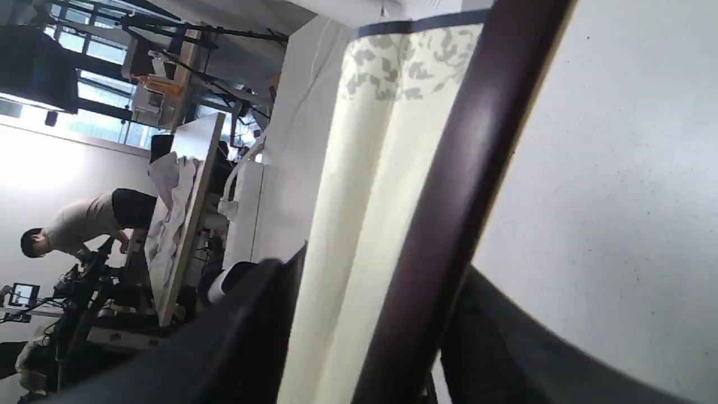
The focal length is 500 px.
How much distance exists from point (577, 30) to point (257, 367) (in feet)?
1.01

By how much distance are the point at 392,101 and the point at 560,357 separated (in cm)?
6.8

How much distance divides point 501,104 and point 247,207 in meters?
0.79

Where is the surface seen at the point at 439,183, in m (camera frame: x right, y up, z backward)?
(0.013, 0.001, -0.087)

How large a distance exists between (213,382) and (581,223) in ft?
0.82

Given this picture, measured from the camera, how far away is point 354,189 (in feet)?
0.41

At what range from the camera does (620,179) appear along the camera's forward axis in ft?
0.86

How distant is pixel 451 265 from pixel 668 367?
0.19 metres

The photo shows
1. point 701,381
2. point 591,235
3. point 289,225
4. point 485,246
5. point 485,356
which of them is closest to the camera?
point 485,356

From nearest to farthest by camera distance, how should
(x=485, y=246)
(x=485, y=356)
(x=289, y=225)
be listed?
(x=485, y=356) < (x=485, y=246) < (x=289, y=225)

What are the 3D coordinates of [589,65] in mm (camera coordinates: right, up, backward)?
(135, 73, -304)

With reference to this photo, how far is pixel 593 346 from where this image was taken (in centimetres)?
25.1

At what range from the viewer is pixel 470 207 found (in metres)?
0.08

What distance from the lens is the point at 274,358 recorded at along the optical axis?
0.10m

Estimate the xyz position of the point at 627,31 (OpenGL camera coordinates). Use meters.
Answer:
(0.149, 0.088, -0.286)

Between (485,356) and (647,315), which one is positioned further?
(647,315)

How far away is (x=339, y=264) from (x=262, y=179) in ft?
2.43

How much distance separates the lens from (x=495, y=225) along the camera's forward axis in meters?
0.33

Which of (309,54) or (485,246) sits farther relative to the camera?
(309,54)

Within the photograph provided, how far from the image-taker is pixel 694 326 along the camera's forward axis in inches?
8.36

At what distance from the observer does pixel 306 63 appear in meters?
0.80

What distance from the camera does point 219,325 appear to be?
0.08 metres

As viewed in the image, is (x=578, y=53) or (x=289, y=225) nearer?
(x=578, y=53)
